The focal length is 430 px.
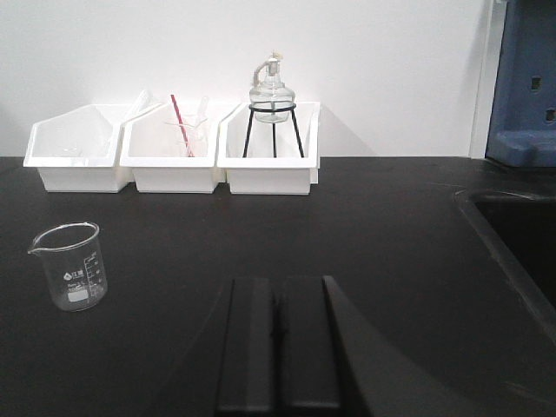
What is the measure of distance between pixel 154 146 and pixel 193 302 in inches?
15.95

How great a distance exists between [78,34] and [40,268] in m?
0.538

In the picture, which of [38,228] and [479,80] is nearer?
[38,228]

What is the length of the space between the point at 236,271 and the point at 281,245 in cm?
7.8

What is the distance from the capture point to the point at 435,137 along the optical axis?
86.3cm

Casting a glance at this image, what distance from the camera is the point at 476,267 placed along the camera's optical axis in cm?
49.0

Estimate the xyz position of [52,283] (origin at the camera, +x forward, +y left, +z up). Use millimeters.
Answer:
(417, 217, -86)

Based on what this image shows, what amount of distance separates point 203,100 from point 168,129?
0.361 feet

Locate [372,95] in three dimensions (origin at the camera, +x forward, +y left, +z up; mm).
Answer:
(843, -184, 196)

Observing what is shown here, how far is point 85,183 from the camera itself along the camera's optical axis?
733mm

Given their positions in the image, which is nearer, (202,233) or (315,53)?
(202,233)

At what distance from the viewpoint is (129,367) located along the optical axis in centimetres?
36.1

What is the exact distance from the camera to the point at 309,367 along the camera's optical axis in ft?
0.270

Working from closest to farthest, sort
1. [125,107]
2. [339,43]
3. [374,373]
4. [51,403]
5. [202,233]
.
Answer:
1. [374,373]
2. [51,403]
3. [202,233]
4. [339,43]
5. [125,107]

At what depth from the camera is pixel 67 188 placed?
74.2 centimetres

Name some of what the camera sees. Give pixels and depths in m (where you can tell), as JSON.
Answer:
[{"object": "beaker", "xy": [72, 267]}, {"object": "sunken sink", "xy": [520, 234], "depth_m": 0.580}]

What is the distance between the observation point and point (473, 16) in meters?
0.773

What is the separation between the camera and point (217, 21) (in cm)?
81.7
